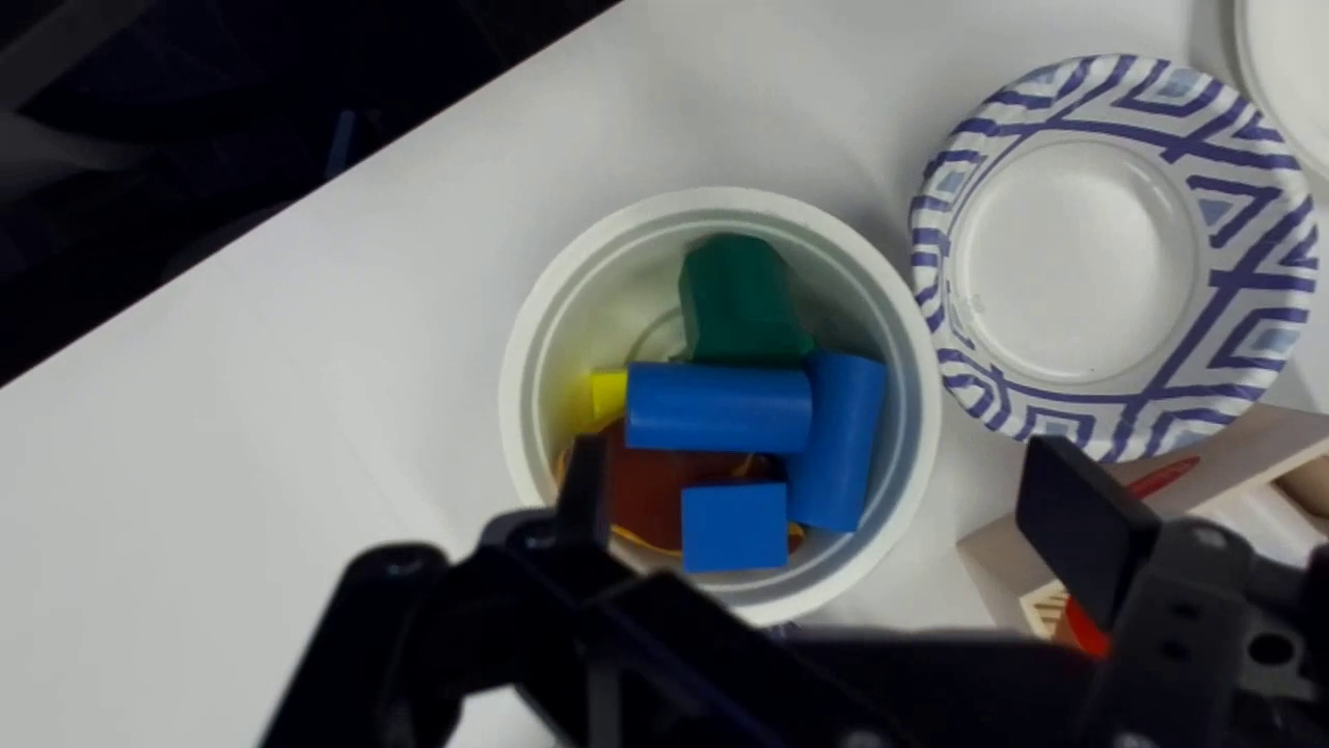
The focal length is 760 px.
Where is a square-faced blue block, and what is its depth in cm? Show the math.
Pixel: (733, 526)
Edge pixels: (682, 530), (787, 525)
Apparent span = sqrt((787 - 682)**2 + (530 - 525)**2) = 105 px
Real span ~ 3.8 cm
Depth = focal length * real span / apparent span = 760 * 3.8 / 105 = 27.5 cm
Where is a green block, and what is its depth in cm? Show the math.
Pixel: (738, 300)
Edge pixels: (739, 233), (751, 365)
Apparent span = sqrt((751 - 739)**2 + (365 - 233)**2) = 133 px
Real span ~ 4.9 cm
Depth = focal length * real span / apparent span = 760 * 4.9 / 133 = 28.0 cm
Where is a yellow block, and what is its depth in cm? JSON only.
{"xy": [606, 394], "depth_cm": 29.5}
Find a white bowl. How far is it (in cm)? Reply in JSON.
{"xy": [622, 303], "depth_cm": 29.5}
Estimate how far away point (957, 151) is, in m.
0.282
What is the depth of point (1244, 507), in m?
0.286
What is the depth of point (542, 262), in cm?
32.2
